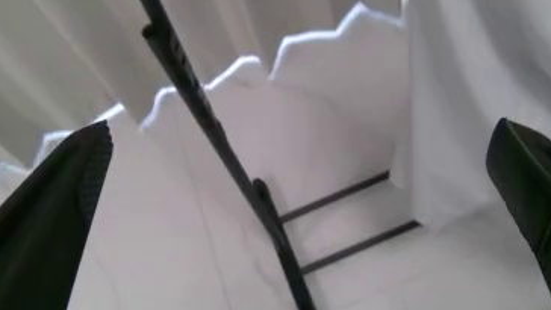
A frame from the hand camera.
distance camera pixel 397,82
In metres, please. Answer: 1.377
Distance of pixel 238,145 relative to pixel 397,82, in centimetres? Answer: 47.8
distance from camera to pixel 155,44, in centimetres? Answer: 54.6
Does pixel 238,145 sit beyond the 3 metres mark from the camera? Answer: No
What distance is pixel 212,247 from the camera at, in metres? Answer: 1.237
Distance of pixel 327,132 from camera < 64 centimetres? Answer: No
